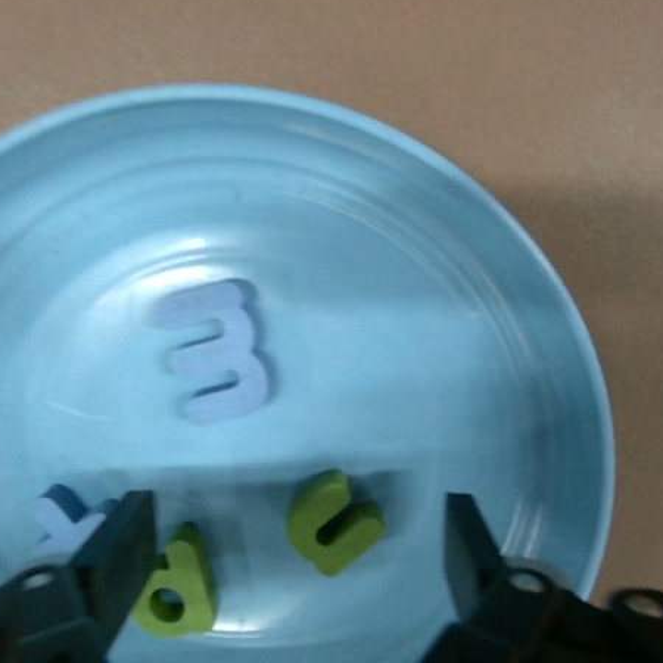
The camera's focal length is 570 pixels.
<question>Up or down in my own frame, to aim at the blue plate seen at (423,352)?</question>
<answer>In this camera frame, the fingers aim at the blue plate seen at (423,352) once they move up.</answer>
<question>What direction, left or right, puts the gripper in line with the blue plate seen at (423,352)?</question>
<answer>To grasp the blue plate seen at (423,352), the jaws have to slide right.</answer>
<question>Guess how far the blue plate seen at (423,352) is from the lens. I need it in meters.</question>
<answer>The depth of the blue plate seen at (423,352) is 0.159 meters.</answer>
